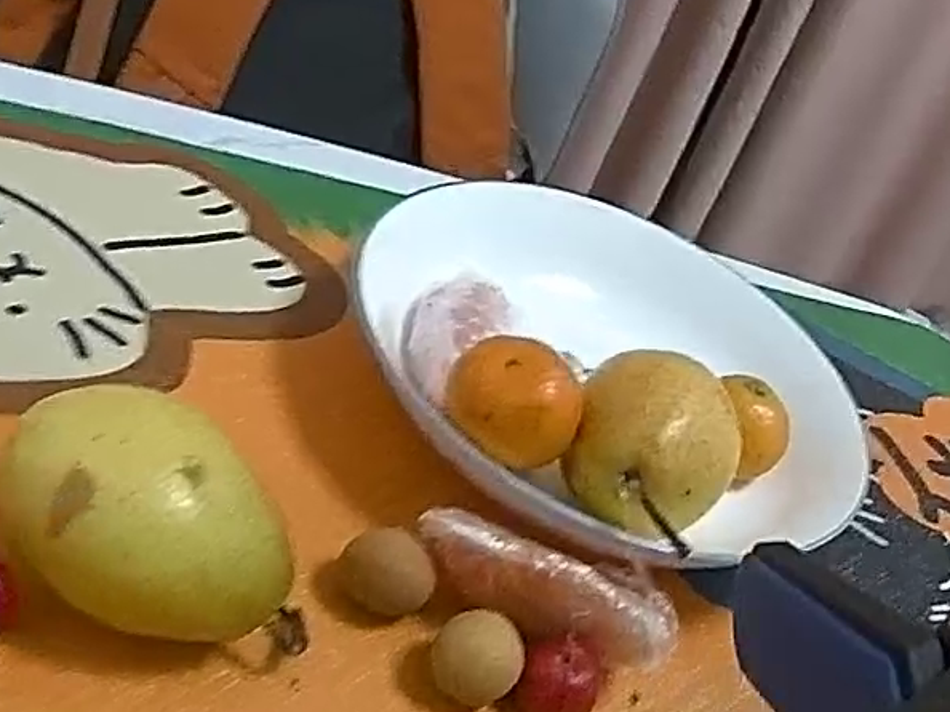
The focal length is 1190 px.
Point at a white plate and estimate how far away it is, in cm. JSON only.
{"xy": [594, 277], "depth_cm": 49.0}
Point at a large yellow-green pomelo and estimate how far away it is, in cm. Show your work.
Location: (122, 493)
Opposite edges: (32, 407), (254, 629)
Apparent size = sqrt((254 - 32)^2 + (629 - 407)^2) = 314 px
True size: about 7.8 cm
Distance = focal length * true size / apparent size = 1190 * 7.8 / 314 = 29.6 cm
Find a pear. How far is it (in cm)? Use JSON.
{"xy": [656, 450], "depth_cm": 34.1}
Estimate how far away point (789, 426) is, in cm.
42.1
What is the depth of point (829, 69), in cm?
166.7
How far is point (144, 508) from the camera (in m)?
0.274
